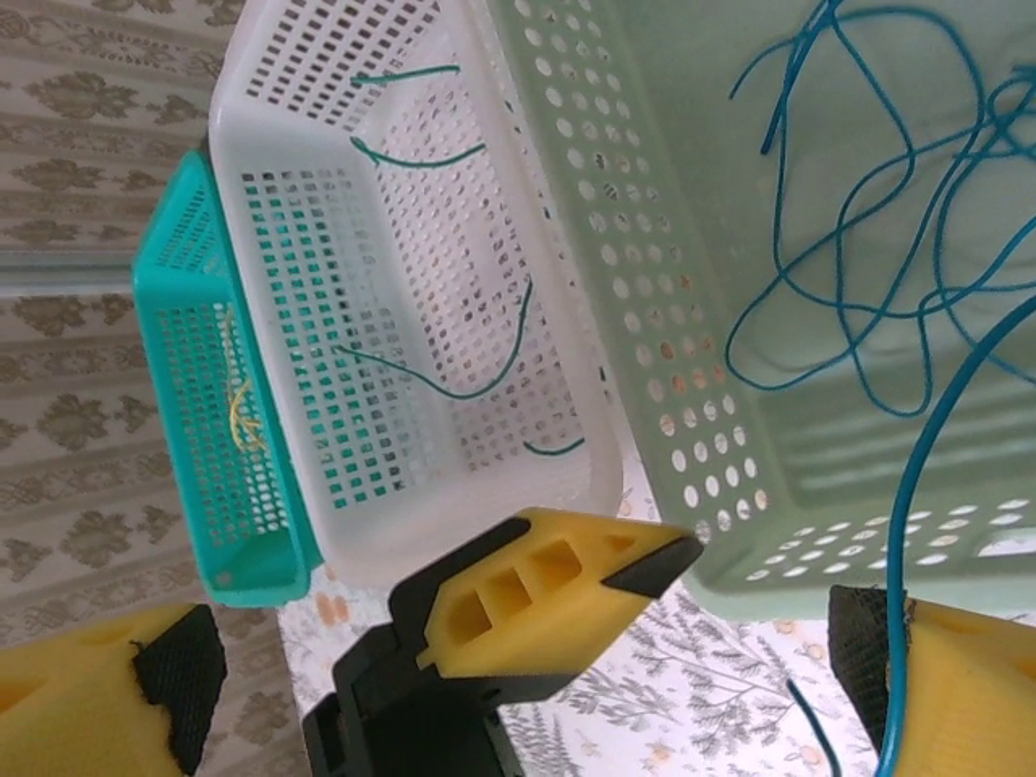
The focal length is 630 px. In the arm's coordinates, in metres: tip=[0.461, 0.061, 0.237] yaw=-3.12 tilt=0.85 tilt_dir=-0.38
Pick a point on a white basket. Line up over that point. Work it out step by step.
White basket: pixel (407, 212)
Spot straight below the gripper: (931, 419)
Gap right in the picture ≈ -0.338 m
Gap up in the picture ≈ 0.111 m
Picture right, in the arm's axes = (cos(yaw), sin(yaw)) = (cos(-3.12), sin(-3.12)) = (-1.000, -0.022)
Picture up, in the arm's axes = (-sin(yaw), cos(yaw)) = (0.022, -1.000)
Move = gap right * picture right + gap up * picture up = -0.338 * (-1.000, -0.022) + 0.111 * (0.022, -1.000) = (0.340, -0.104) m
Target = tip + move = (0.461, 0.061) + (0.340, -0.104) = (0.801, -0.043) m
Distance to move = sqrt(0.340^2 + (-0.104)^2) = 0.356 m
Already lined up (within 0.02 m)? 0.356 >= 0.02, so no
